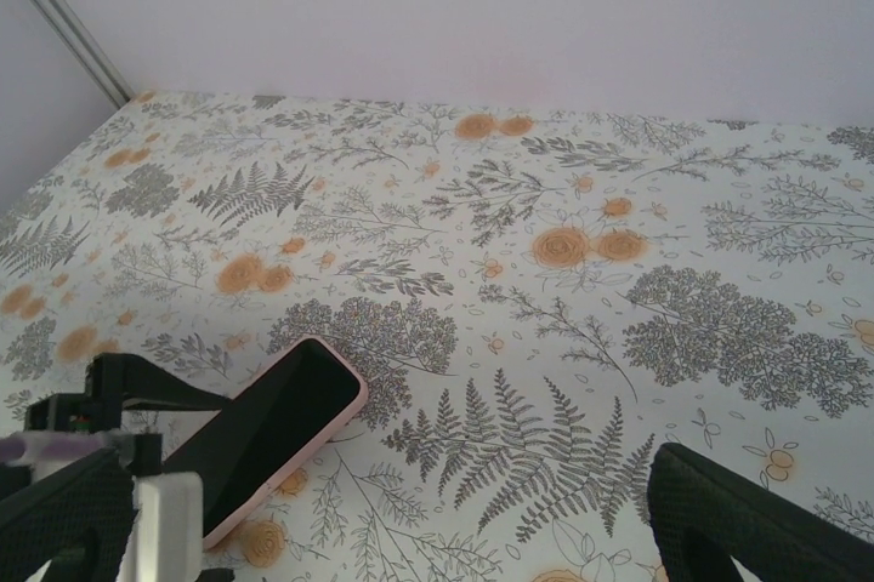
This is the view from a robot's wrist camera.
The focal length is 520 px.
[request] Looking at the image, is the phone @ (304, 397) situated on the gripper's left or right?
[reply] Left
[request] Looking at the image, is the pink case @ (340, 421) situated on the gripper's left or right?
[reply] Left
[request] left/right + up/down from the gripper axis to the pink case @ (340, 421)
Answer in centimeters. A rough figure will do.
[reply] Left: 4 cm / down: 15 cm
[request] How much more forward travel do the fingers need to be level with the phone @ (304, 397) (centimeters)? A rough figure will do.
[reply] 22 cm
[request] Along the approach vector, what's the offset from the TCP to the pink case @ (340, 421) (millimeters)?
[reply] 204 mm
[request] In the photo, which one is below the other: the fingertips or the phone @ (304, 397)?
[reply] The fingertips
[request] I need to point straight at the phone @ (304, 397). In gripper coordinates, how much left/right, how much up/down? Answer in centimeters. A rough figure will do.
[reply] Left: 6 cm / down: 15 cm
